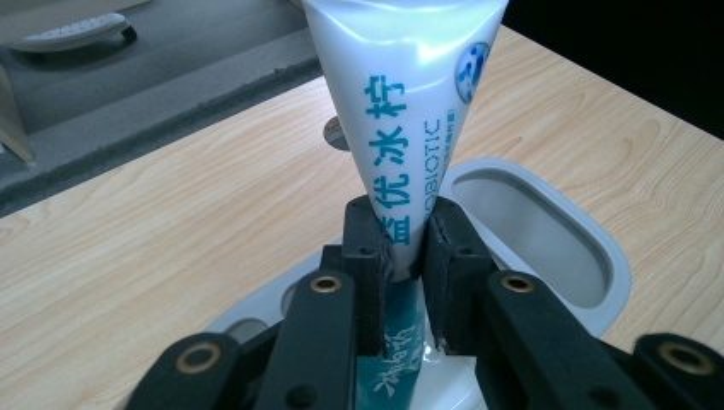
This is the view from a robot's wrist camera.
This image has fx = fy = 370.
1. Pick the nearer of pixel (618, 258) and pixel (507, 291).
Pixel (507, 291)
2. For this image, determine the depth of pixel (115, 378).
8.4 in
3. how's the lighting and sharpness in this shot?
decent indoor light, a bit soft and grainy
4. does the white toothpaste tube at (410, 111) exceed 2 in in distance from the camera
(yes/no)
Yes
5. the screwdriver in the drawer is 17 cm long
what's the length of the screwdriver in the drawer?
the screwdriver in the drawer is 17 cm long.
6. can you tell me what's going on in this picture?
a black gripper is squeezing a white and teal tube with chinese writing on it, above a light gray tray on a wood-grain table.
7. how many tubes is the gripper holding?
the gripper is holding one tube.
